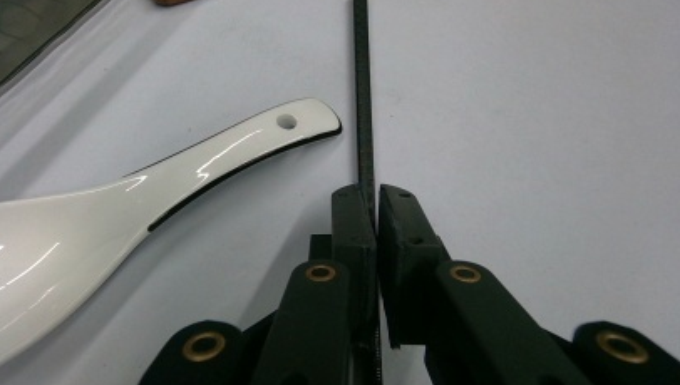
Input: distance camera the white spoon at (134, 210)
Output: Around 9.8 cm.
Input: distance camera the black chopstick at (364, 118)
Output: Around 12.8 cm.
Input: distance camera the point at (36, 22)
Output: Around 12.1 cm.
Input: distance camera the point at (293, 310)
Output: Around 6.0 cm.
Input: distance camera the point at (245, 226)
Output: Around 11.0 cm.
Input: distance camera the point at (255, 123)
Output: Around 11.1 cm.
